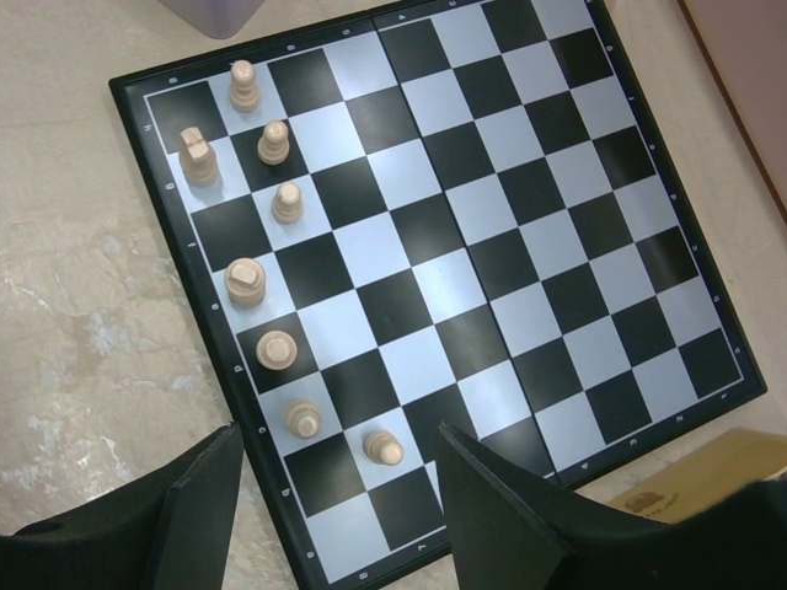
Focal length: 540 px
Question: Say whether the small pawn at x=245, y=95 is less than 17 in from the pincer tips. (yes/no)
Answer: yes

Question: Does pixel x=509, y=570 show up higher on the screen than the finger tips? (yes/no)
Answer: No.

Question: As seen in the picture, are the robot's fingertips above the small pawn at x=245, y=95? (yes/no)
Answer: No.

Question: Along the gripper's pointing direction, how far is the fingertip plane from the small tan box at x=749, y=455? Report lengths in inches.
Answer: 2.7 in or so.

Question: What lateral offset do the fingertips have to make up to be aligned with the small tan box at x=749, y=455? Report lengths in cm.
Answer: Probably 21.9 cm right.

